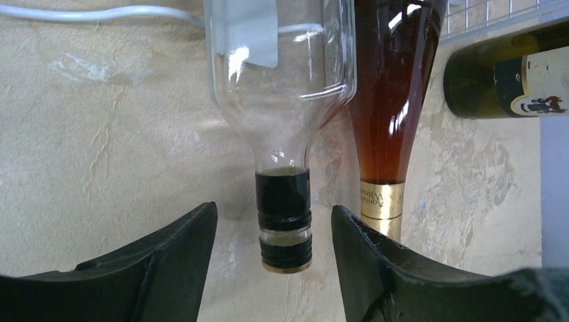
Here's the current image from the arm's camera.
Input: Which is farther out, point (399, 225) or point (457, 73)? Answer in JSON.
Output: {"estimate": "point (457, 73)"}
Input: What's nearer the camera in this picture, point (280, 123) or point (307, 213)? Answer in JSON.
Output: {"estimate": "point (280, 123)"}
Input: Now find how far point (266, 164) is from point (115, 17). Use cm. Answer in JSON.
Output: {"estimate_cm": 11.2}
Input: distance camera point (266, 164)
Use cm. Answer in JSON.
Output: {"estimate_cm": 14.6}
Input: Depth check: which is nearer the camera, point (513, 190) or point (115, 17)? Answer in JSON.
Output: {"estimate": "point (115, 17)"}
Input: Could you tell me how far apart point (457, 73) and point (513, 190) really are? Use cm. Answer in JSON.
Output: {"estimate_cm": 20.0}
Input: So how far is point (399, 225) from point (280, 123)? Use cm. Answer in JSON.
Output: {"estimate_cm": 12.4}
